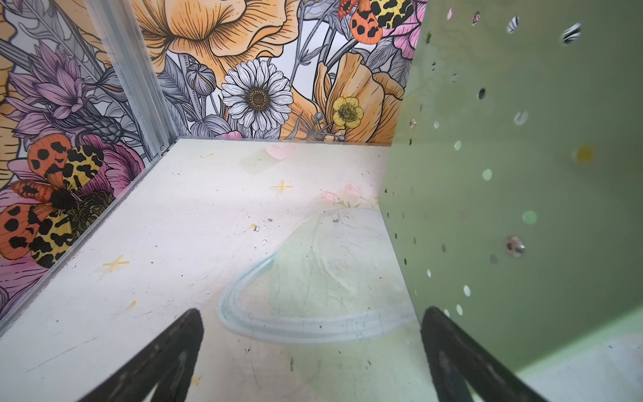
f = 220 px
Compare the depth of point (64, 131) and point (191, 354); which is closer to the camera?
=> In this photo, of point (64, 131) and point (191, 354), the one closer to the camera is point (191, 354).
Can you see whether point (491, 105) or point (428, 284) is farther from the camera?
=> Of point (491, 105) and point (428, 284), the more remote from the camera is point (428, 284).
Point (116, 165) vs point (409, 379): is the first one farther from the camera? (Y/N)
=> Y
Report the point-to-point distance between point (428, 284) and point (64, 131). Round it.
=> The distance from point (428, 284) to point (64, 131) is 44cm.
